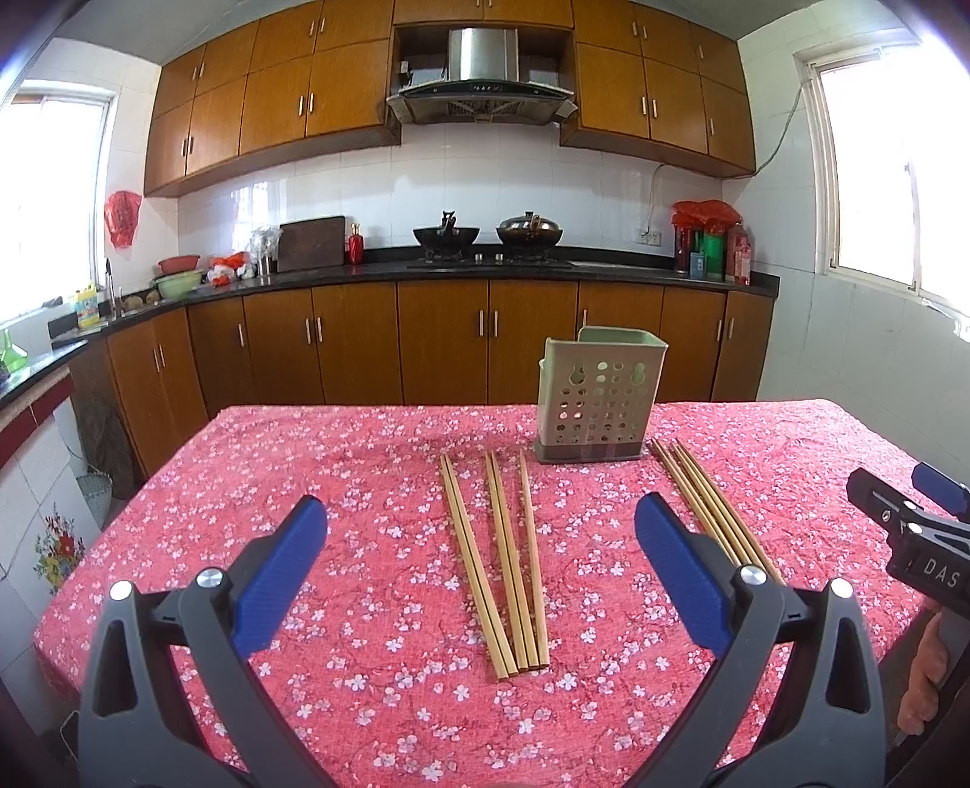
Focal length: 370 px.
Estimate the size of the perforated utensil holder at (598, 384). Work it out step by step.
Actual size ≈ 15.5 cm
Opposite edges: (597, 461), (605, 327)
Size in the image = √((605 − 597)² + (461 − 327)²) = 134 px
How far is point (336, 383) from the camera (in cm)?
160.0
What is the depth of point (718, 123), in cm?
132.0
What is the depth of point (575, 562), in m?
0.273
